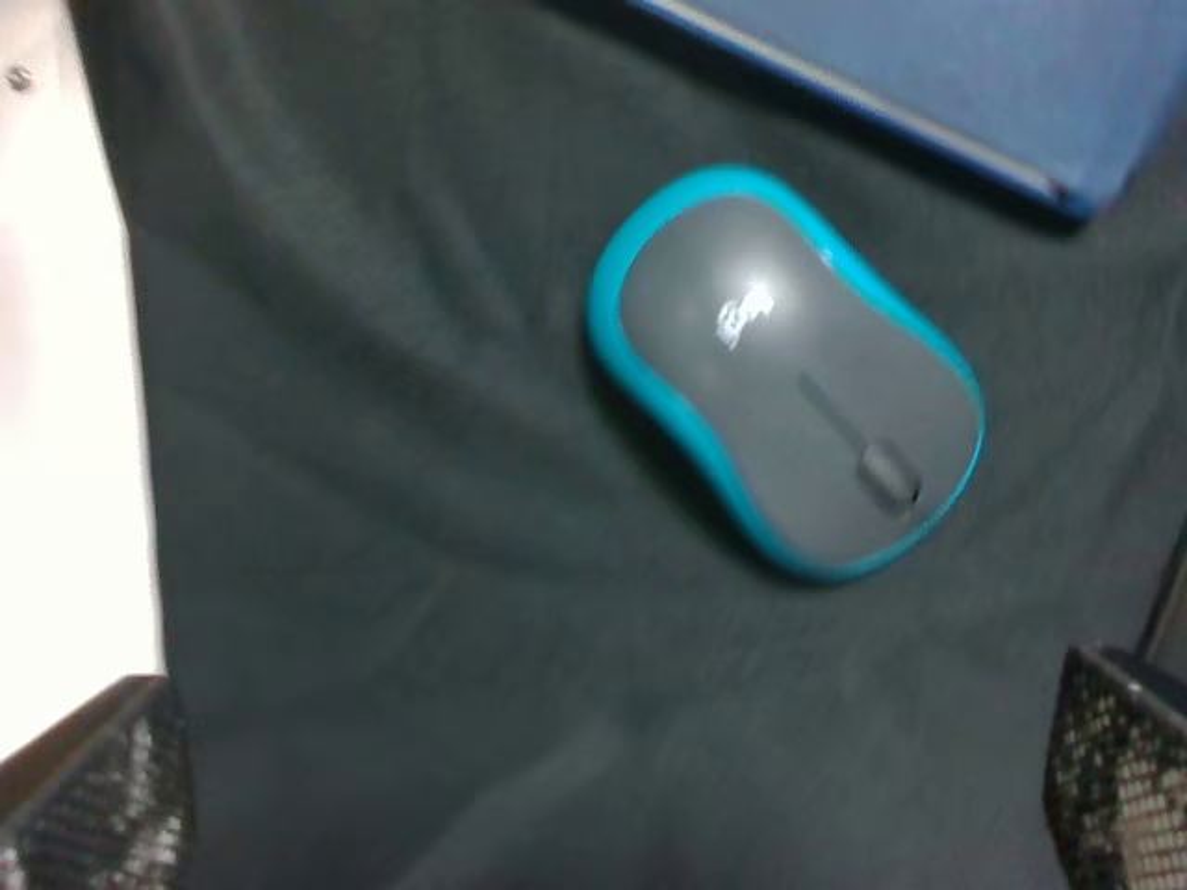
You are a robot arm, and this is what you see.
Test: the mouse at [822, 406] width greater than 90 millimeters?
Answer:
no
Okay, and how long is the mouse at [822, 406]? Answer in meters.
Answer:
0.095 meters
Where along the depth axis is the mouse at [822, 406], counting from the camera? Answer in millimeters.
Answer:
235 millimeters
